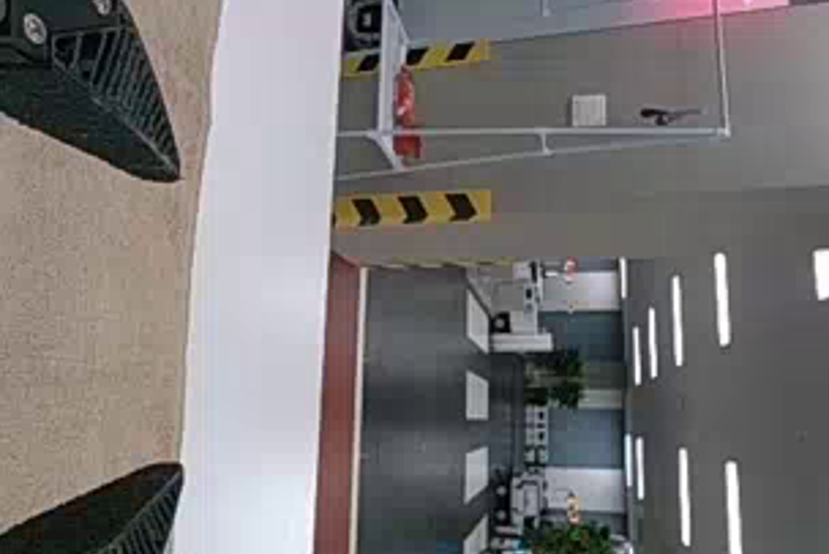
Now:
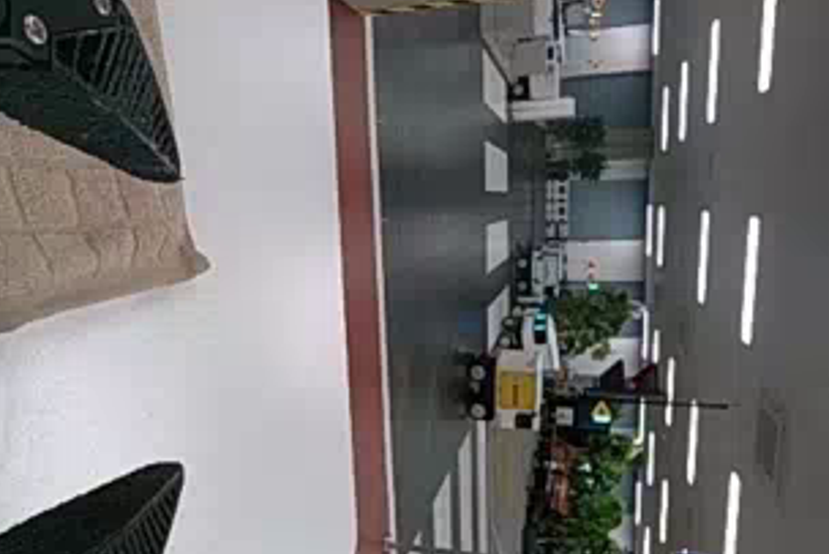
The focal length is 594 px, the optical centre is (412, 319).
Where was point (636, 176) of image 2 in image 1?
[613, 405]
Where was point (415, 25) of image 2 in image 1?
[406, 273]
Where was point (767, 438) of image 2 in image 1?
out of view
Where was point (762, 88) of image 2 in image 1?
[723, 342]
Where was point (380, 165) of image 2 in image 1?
[364, 394]
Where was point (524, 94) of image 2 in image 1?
[505, 327]
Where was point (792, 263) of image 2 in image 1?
[774, 514]
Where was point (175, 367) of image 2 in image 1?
out of view
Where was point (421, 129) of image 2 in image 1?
[406, 364]
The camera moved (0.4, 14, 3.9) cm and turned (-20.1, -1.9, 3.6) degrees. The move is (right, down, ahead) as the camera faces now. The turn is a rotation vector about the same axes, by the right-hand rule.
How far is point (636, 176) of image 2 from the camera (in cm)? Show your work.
Match in image 1: (613, 405)
Lens distortion: small
Without the rotation = (613, 405) rotated by (20.1, 1.9, -3.6) degrees = (637, 180)
Disparity in y = 180 - 176 = 4 px, too small to triangulate
Depth: about 1313.3 cm
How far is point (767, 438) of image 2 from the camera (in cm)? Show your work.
Match in image 1: out of view, so can't triangulate
Depth: about 531.7 cm
